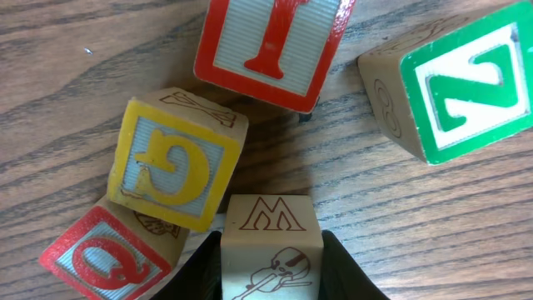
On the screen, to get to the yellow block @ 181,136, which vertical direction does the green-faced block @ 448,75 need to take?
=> Down
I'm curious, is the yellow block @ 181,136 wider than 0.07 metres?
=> No
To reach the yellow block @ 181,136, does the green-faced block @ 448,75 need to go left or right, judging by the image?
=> Left
